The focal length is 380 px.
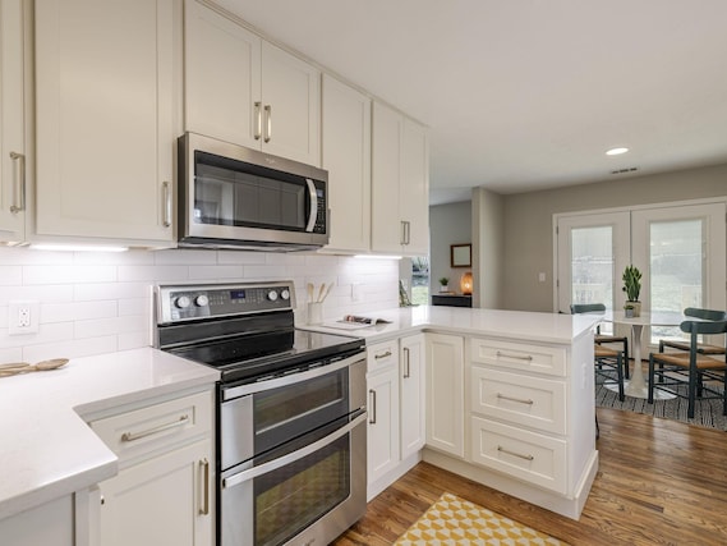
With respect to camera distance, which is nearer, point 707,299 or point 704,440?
point 704,440

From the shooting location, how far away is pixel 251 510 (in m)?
1.37

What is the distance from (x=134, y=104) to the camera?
54.9 inches

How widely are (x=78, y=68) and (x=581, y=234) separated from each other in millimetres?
5707

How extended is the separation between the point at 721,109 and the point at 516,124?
4.70 feet

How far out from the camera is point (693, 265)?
4.53 meters

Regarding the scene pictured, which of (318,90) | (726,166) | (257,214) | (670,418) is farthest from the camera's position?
(726,166)

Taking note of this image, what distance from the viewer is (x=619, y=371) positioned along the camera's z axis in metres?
3.56

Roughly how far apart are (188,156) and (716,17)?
2.43m

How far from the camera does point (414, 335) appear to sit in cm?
228

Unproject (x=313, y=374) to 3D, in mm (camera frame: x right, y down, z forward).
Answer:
(-206, 416, 1578)

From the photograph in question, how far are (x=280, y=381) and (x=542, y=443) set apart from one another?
1.41 meters

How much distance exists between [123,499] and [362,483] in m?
1.09

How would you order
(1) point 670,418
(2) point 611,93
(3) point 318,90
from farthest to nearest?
(1) point 670,418 → (2) point 611,93 → (3) point 318,90

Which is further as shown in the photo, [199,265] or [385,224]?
[385,224]

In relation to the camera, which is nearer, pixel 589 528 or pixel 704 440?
pixel 589 528

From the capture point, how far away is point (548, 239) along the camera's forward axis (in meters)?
5.61

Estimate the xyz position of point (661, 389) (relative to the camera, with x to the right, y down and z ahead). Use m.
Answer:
(2.97, 1.16, 3.78)

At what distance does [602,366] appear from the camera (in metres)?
4.53

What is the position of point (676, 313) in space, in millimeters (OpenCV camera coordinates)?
(3772, 491, 4566)

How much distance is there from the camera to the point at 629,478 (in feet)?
7.40

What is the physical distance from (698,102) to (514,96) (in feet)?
4.44

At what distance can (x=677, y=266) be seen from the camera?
15.2 ft
